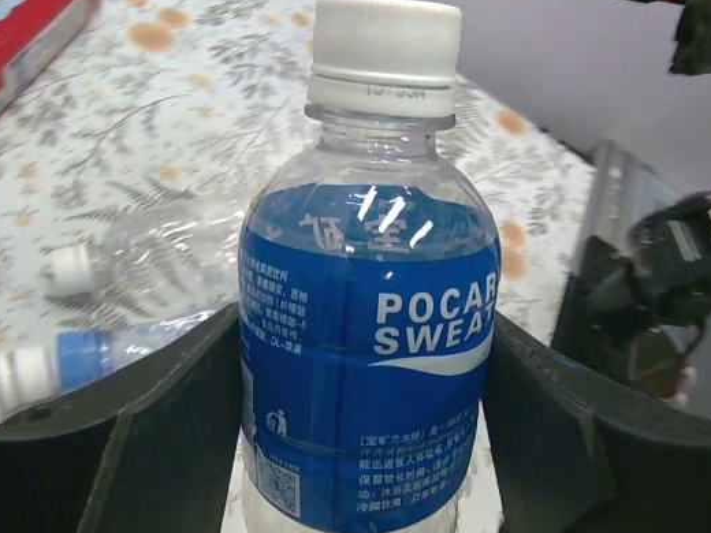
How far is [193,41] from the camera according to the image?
52.1 centimetres

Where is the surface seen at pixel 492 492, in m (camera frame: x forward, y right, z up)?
(0.392, 0.101, -0.165)

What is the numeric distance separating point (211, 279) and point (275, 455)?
295 millimetres

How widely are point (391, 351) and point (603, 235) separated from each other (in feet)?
1.86

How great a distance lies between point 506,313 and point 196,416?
417 millimetres

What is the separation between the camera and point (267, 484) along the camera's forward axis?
4.98 inches

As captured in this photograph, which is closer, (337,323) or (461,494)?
(337,323)

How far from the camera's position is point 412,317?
10.4 cm

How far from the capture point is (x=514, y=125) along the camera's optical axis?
2.121 ft

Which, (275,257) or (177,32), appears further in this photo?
(177,32)

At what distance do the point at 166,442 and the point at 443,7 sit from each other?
92mm

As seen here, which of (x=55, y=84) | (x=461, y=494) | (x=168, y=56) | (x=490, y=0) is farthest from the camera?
(x=490, y=0)

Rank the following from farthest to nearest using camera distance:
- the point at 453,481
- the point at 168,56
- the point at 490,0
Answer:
the point at 490,0, the point at 168,56, the point at 453,481

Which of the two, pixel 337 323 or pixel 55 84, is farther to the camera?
pixel 55 84

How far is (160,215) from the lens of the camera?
409 millimetres

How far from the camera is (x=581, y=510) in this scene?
0.244ft

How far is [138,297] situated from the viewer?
1.225ft

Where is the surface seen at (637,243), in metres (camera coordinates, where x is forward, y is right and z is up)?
(0.447, 0.240, 0.019)

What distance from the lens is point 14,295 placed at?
345 mm

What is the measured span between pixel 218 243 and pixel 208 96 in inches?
6.33

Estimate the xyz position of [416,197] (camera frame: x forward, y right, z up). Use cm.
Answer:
(10.8, 1.2, 1.4)

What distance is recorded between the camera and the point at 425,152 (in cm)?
11.4
